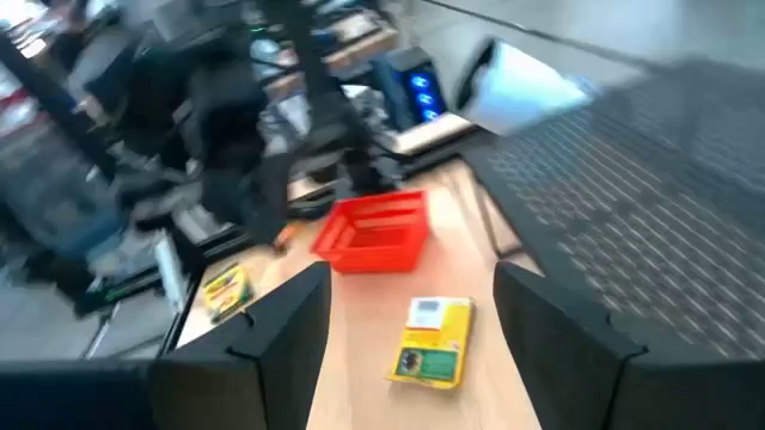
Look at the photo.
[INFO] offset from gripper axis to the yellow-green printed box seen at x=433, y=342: right by 4 centimeters, then down by 21 centimeters
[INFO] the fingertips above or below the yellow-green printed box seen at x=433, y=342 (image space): above
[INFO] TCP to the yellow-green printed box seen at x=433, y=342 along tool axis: 23 centimeters
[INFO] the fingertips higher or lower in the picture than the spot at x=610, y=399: higher
